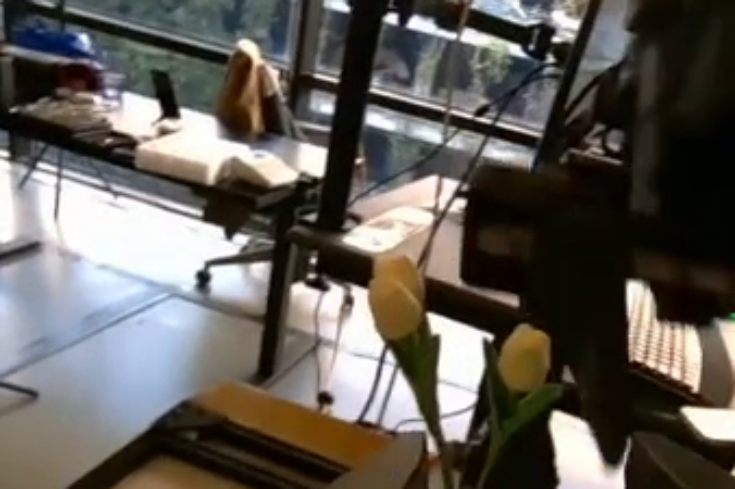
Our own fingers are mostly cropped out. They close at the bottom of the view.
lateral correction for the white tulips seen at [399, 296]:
left
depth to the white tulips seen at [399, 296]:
488 millimetres
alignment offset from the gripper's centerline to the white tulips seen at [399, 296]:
left: 45 millimetres, down: 79 millimetres
